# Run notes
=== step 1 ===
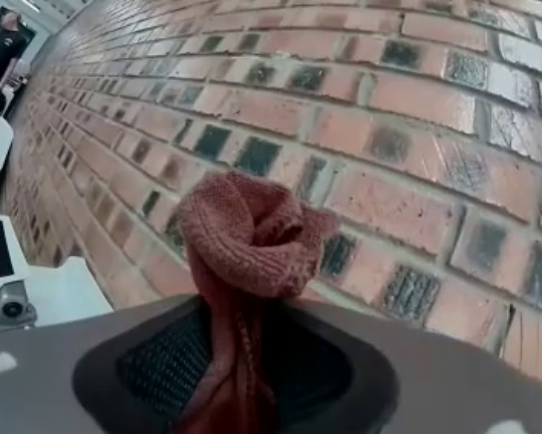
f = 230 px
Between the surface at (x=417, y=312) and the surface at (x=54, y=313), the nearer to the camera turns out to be the surface at (x=417, y=312).
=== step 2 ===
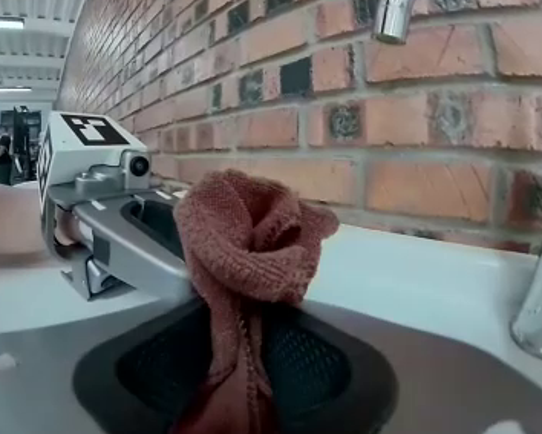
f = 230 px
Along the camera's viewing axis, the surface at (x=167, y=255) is 119 millimeters out.
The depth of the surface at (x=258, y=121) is 296 millimeters.
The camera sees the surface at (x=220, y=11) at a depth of 287 millimeters.
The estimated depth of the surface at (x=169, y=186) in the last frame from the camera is 479 millimeters.
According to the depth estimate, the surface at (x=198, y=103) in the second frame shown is 365 millimeters from the camera.
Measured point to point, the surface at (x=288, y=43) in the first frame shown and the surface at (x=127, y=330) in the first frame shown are 372 millimeters apart.
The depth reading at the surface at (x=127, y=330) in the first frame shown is 67 millimeters.
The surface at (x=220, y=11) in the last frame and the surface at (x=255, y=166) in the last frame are 274 millimeters apart.
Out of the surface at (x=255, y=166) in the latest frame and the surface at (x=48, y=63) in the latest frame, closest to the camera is the surface at (x=255, y=166) in the latest frame.
